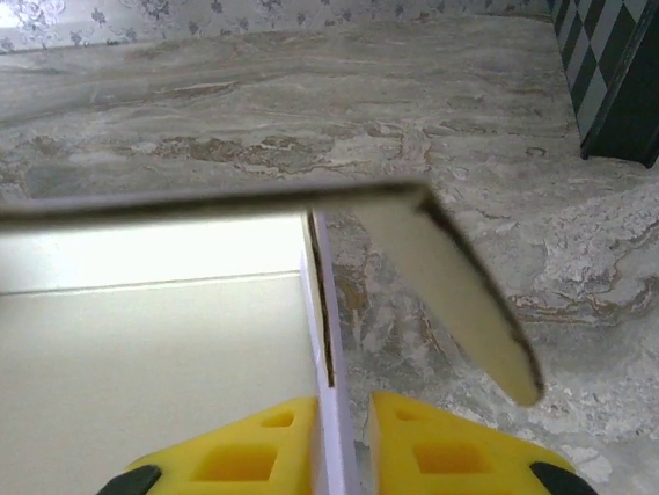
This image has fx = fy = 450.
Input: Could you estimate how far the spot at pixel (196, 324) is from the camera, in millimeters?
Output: Approx. 199 millimeters
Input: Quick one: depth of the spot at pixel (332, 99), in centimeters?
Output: Approx. 35.8 centimeters
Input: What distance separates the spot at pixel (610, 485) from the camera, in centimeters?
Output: Approx. 15.7 centimeters
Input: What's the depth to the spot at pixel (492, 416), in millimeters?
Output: Approx. 175 millimeters
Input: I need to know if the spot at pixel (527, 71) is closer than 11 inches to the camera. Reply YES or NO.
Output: NO
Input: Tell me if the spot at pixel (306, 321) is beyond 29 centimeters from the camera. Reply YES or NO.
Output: NO
